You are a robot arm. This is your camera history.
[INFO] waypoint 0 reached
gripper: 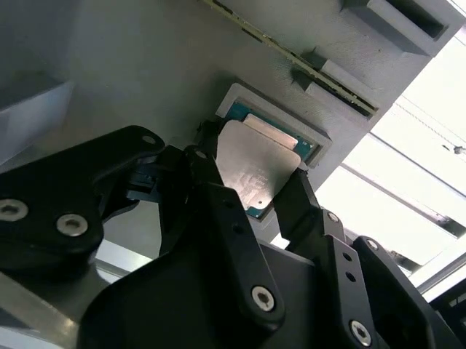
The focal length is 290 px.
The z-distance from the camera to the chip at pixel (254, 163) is 14.0 centimeters.
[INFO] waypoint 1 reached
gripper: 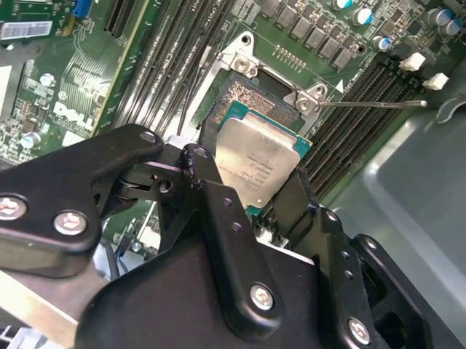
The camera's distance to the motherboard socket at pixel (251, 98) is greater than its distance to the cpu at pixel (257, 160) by 3.9 centimeters.
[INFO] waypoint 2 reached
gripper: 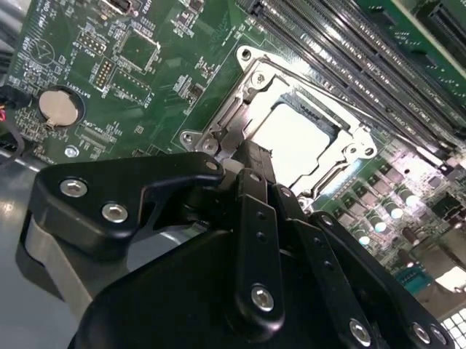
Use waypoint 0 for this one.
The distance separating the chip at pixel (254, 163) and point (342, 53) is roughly 6.4 centimeters.
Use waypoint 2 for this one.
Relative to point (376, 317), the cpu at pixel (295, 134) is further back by 7.4 centimeters.
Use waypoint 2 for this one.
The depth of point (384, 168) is 18.1 centimeters.
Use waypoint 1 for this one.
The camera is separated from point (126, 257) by 27.0 centimeters.
